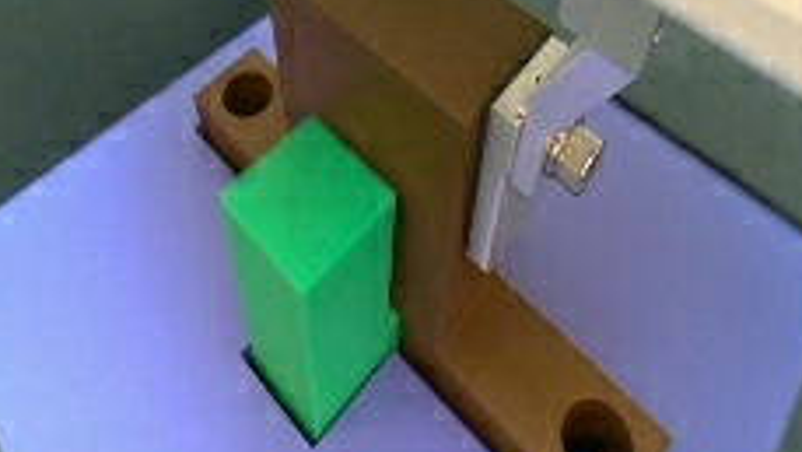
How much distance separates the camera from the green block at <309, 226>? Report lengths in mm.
Around 126 mm
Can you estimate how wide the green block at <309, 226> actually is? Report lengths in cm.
Around 3.9 cm
